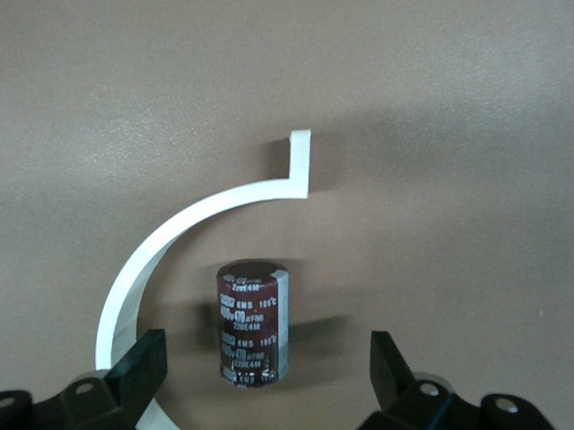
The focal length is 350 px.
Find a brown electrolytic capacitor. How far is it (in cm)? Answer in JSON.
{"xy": [255, 322], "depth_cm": 13.6}
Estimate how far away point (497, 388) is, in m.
0.172
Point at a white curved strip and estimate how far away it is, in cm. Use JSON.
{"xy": [158, 254], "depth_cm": 13.9}
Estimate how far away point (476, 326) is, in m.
0.166
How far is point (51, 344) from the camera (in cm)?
16.8
